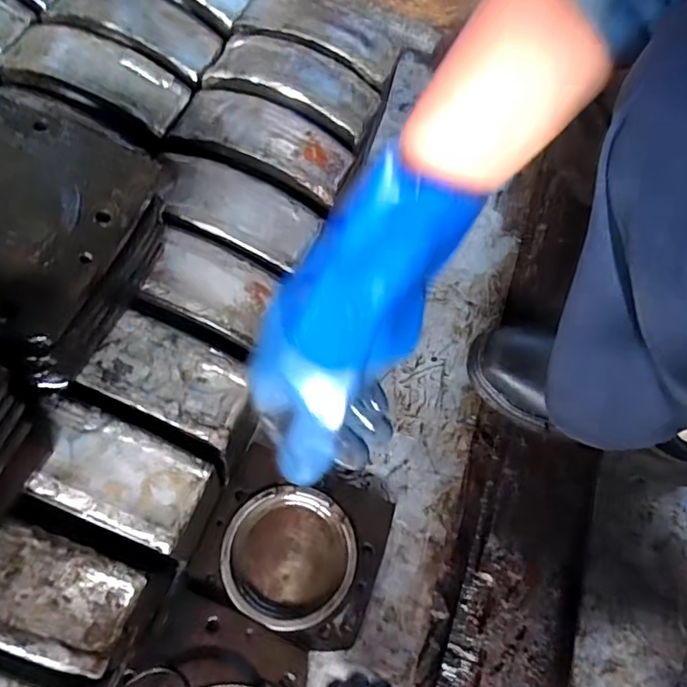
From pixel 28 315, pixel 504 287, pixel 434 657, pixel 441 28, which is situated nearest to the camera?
pixel 28 315

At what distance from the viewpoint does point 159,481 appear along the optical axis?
0.354 meters

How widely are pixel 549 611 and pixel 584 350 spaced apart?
27.8cm

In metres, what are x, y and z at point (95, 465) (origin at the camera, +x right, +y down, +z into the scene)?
(-0.155, 0.077, 0.344)

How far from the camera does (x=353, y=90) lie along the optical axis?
0.507 m

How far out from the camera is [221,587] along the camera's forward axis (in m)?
0.474

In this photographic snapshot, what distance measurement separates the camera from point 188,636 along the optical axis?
0.450 m

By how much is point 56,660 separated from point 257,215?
31.9 cm

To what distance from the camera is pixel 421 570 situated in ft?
1.638

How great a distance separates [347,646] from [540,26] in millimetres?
466

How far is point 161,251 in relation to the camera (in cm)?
40.8

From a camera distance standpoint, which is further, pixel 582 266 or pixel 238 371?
pixel 238 371

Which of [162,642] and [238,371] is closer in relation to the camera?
[238,371]

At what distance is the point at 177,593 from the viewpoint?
46.4 centimetres

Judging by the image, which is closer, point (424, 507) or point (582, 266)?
point (582, 266)

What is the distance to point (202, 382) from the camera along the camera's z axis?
1.250 feet

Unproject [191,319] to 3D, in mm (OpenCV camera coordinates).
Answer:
(-111, -17, 401)

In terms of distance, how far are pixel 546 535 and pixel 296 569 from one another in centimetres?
23.4

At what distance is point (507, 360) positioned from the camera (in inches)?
21.07

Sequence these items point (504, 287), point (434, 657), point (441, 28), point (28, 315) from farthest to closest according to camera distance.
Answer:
point (441, 28)
point (504, 287)
point (434, 657)
point (28, 315)

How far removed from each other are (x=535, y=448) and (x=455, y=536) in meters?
0.116

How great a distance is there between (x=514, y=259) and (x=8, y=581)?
579 millimetres

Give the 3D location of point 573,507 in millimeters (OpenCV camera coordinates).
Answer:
(221, 158, 528)
